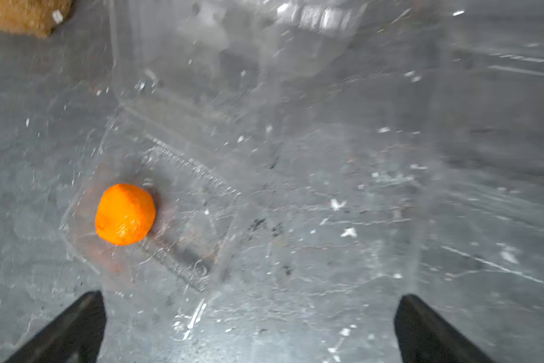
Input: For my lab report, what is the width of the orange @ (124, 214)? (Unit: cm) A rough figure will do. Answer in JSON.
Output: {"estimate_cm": 6}
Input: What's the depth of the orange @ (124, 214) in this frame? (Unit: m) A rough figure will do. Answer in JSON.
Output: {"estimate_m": 0.29}
